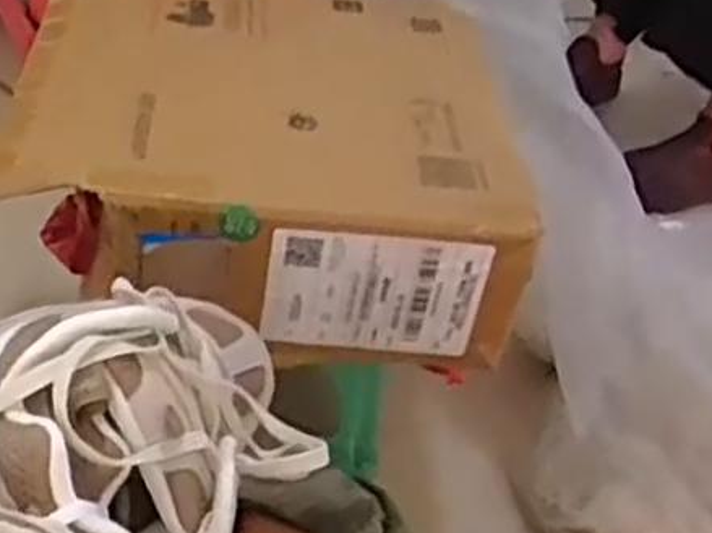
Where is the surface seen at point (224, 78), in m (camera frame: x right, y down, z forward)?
(-0.107, -0.152, 0.857)

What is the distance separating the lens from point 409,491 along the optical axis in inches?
40.88

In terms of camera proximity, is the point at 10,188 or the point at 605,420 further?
the point at 605,420

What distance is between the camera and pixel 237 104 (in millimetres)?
827

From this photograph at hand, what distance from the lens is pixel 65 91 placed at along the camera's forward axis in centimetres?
79.8

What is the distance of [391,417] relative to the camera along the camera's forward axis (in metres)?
1.06

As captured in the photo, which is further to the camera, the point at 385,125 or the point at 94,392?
the point at 385,125

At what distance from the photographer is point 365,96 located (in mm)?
863

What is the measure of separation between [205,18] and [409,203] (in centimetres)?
28.9

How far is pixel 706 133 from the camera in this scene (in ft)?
5.01

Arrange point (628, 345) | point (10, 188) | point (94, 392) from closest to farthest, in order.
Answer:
point (94, 392), point (10, 188), point (628, 345)

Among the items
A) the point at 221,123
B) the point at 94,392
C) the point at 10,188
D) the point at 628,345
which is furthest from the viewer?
the point at 628,345

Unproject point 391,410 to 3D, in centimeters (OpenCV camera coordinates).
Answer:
(3.3, 14.1, 105.8)

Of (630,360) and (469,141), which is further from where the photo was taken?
(630,360)

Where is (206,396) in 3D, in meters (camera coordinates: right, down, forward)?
(-0.066, 0.057, 0.463)

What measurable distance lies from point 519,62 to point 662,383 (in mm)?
311

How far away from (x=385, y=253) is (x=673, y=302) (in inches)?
12.88

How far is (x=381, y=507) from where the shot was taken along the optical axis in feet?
3.11

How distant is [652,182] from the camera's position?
1615mm

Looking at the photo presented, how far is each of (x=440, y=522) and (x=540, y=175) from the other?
0.34 meters

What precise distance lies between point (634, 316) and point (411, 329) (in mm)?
248

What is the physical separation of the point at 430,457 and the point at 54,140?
0.50 m

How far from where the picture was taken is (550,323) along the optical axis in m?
0.99
